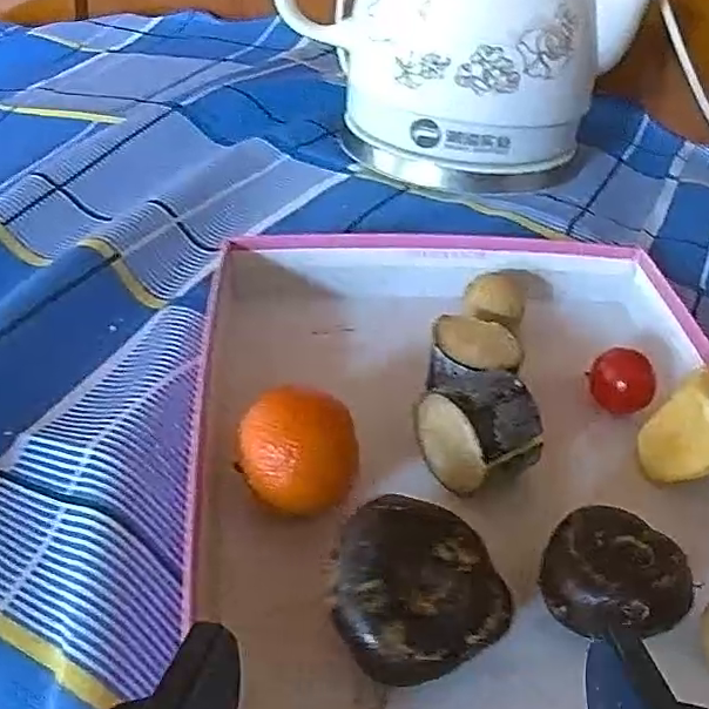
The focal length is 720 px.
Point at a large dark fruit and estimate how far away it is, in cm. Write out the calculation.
Position in the image: (418, 594)
Opposite edges: (366, 504), (454, 668)
Size in the image = √((454 - 366)² + (668 - 504)²) = 186 px
Real size ≈ 4.9 cm
Depth = focal length × real size / size in the image = 720 × 4.9 / 186 = 19.0 cm
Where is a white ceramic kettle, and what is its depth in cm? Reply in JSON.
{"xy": [477, 38], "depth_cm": 33.7}
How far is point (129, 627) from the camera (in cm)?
17.9
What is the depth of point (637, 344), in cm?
30.4
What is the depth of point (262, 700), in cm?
18.2
